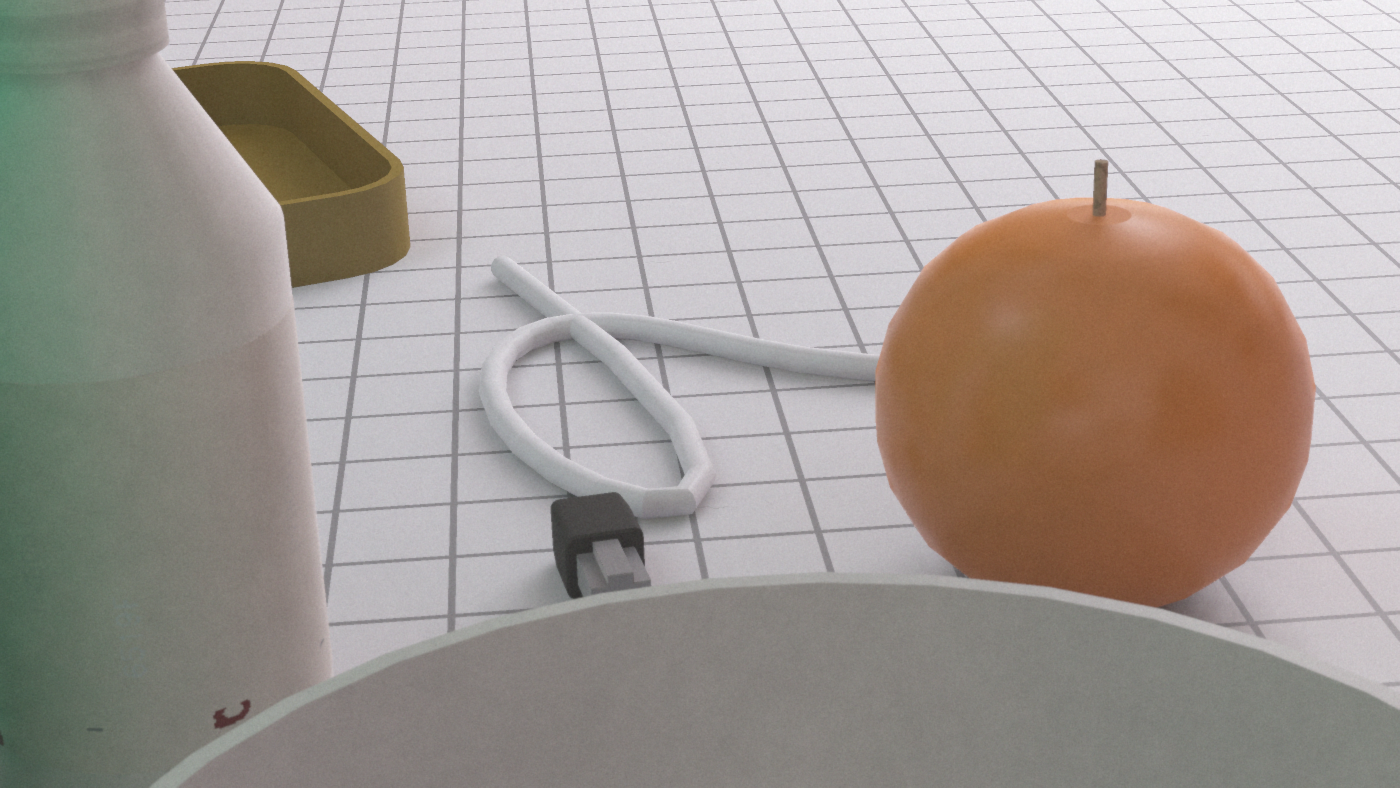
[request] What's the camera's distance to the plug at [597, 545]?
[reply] I'd estimate 43.0 centimeters.
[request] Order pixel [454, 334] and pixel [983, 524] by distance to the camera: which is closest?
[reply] Closer: pixel [983, 524]
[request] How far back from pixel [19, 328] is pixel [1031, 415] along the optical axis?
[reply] By about 5.9 centimeters.
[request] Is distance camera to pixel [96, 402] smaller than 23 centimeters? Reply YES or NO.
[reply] NO.
